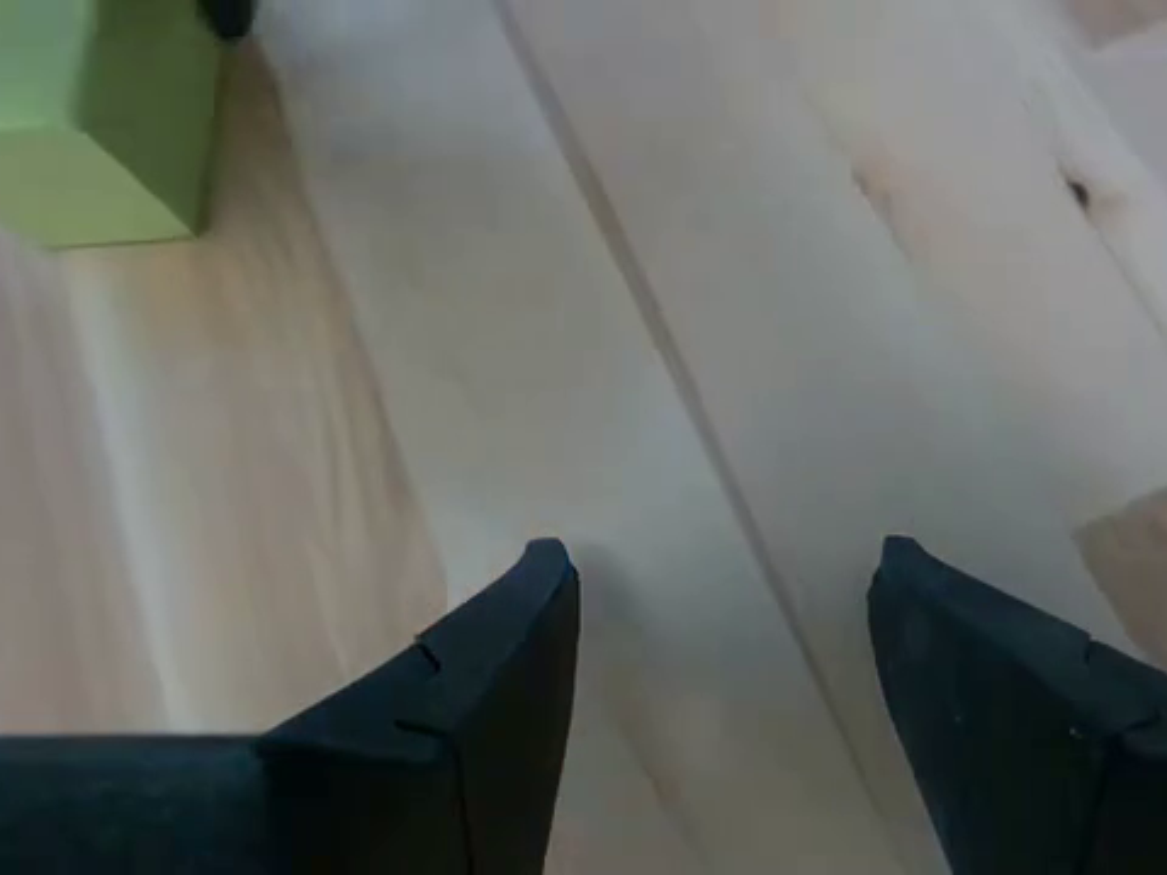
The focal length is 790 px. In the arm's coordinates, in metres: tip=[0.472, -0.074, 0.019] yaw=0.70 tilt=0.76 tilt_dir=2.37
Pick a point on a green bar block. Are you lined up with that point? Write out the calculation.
Green bar block: at (49, 98)
Going straight down, the gripper lands at: (722, 591)
Gap right in the picture ≈ -0.092 m
Gap up in the picture ≈ 0.063 m
Picture right, in the arm's axes = (cos(yaw), sin(yaw)) = (cos(0.70), sin(0.70)) = (0.765, 0.644)
Picture up, in the arm's axes = (-sin(yaw), cos(yaw)) = (-0.644, 0.765)
Move = gap right · picture right + gap up · picture up = -0.092 · (0.765, 0.644) + 0.063 · (-0.644, 0.765) = (-0.111, -0.011) m
Target = tip + move = (0.472, -0.074) + (-0.111, -0.011) = (0.361, -0.085) m
Length of the move = √((-0.111)² + (-0.011)²) = 0.112 m
Lined up (within 0.02 m)? 0.112 ≥ 0.02, so no
